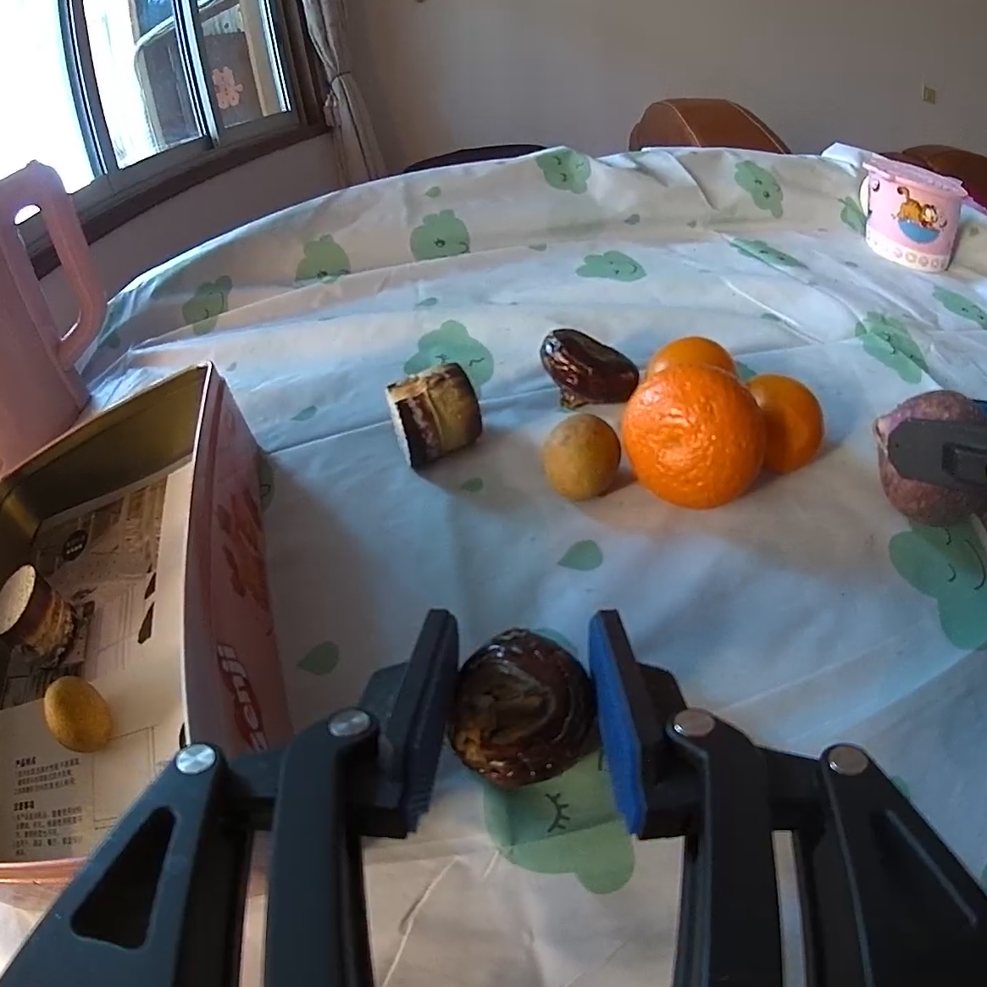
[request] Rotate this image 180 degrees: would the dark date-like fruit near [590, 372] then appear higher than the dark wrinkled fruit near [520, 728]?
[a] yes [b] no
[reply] [b]
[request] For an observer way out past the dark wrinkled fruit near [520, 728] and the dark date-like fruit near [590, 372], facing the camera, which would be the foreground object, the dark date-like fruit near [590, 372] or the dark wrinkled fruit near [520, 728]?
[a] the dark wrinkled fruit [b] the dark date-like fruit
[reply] [b]
